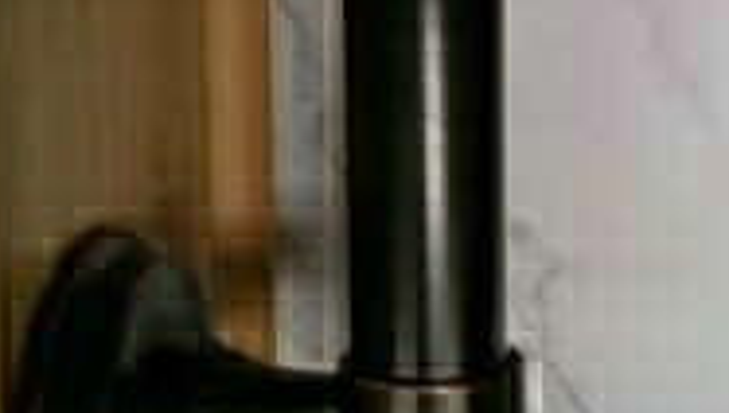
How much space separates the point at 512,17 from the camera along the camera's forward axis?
0.24m

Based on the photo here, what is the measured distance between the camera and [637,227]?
0.24 meters

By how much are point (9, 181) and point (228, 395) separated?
0.04 m

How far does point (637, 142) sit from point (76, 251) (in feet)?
0.40

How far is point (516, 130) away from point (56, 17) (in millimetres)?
114

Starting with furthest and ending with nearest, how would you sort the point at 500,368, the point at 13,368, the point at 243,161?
the point at 243,161 > the point at 500,368 > the point at 13,368

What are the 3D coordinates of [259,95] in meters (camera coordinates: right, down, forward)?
(-0.021, -0.022, 0.240)

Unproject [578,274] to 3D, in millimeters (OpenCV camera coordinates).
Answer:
(44, 14, 247)

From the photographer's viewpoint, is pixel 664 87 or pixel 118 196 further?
pixel 664 87

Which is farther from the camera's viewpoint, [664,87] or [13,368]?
[664,87]

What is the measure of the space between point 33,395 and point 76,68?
1.69 inches

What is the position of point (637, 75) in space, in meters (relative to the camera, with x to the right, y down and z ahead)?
(0.054, -0.026, 0.237)

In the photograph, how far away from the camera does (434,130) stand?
0.15 m

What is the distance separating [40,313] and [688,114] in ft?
0.45

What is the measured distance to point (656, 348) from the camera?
0.25 m

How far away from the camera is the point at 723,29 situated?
0.760 ft

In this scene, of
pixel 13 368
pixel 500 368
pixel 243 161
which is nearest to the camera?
pixel 13 368

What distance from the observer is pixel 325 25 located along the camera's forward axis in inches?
9.53

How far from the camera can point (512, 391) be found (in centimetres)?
16.5

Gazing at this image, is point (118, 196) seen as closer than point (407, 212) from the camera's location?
No

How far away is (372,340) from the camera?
161 millimetres

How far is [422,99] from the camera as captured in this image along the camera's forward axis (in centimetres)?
15.3
